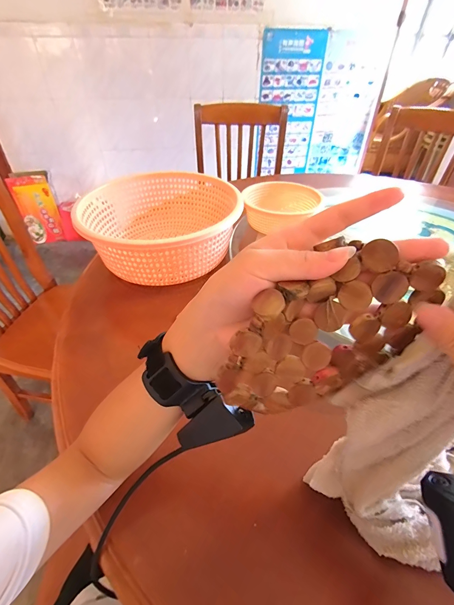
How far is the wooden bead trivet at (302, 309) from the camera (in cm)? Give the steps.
Edge pixels: (250, 411), (431, 261)
Actual size ≈ 14.5 cm
Size in pixels = √((431 - 250)² + (411 - 261)²) = 235 px
Focal length ≈ 300 px
Distance = focal length × actual size / size in pixels = 300 × 14.5 / 235 = 18.5 cm
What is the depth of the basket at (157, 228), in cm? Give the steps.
Edge pixels: (70, 212), (242, 212)
Actual size ≈ 35.8 cm
Size in pixels = 242 - 70 = 172 px
Distance = focal length × actual size / size in pixels = 300 × 35.8 / 172 = 62.4 cm
